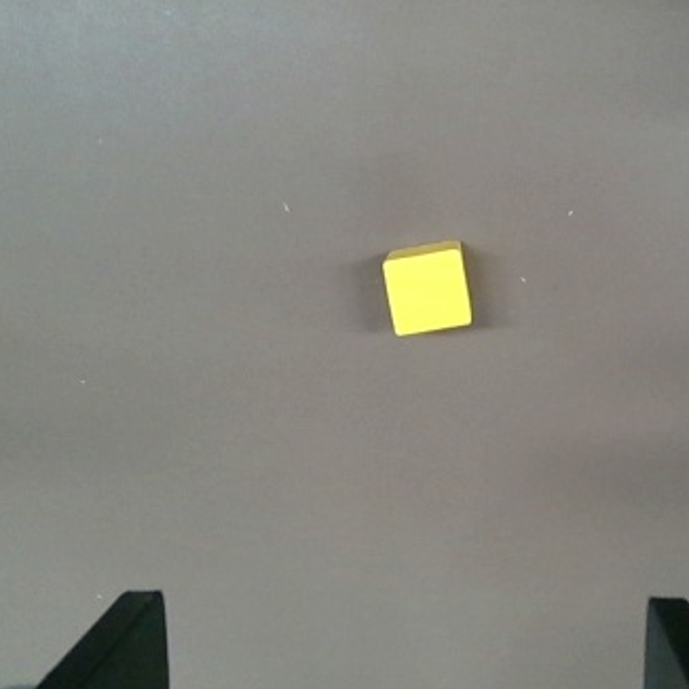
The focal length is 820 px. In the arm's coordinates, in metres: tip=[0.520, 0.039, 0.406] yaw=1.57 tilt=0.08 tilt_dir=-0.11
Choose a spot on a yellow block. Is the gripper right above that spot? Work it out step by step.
Yellow block: at (427, 280)
Spot straight below the gripper: (450, 304)
Offset right in the picture: about -0.013 m
Offset up in the picture: about 0.016 m
Picture right, in the arm's axes = (cos(yaw), sin(yaw)) = (cos(1.57), sin(1.57)) = (0.001, 1.000)
Picture up, in the arm's axes = (-sin(yaw), cos(yaw)) = (-1.000, 0.001)
Move = offset right * picture right + offset up * picture up = -0.013 * (0.001, 1.000) + 0.016 * (-1.000, 0.001) = (-0.016, -0.013) m
New position = tip + move = (0.520, 0.039) + (-0.016, -0.013) = (0.504, 0.026) m
Distance to move = sqrt((-0.016)^2 + (-0.013)^2) = 0.021 m
Lined up (within 0.02 m)? 0.021 >= 0.02, so no
